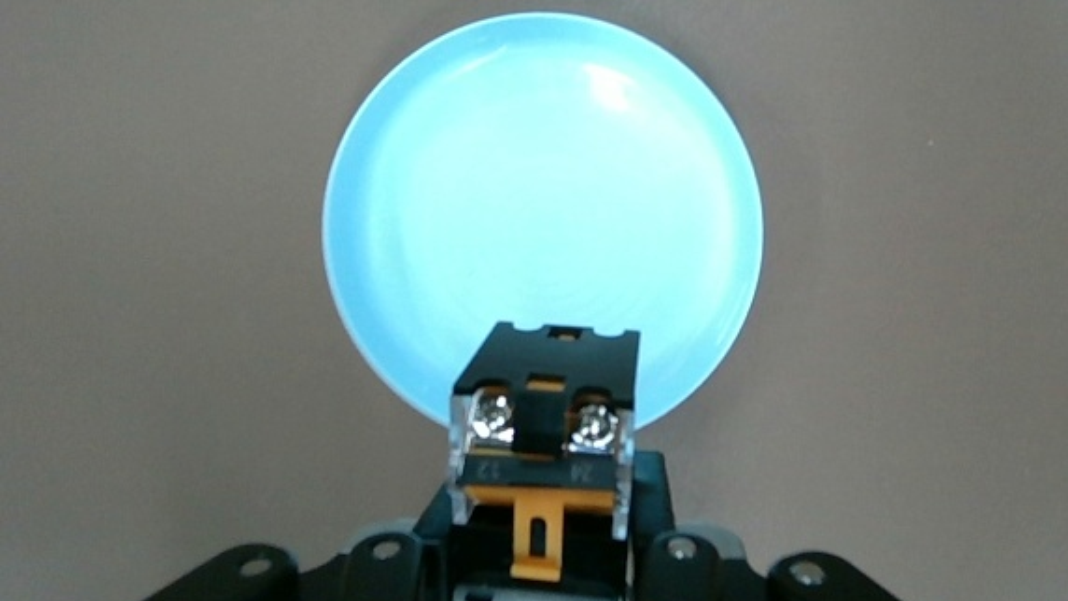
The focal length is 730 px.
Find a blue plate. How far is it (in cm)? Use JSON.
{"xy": [544, 191], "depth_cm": 31.9}
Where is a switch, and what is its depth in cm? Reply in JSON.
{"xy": [548, 445], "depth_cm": 12.2}
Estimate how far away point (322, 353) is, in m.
0.332
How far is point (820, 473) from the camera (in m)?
0.341
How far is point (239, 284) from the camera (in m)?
0.327
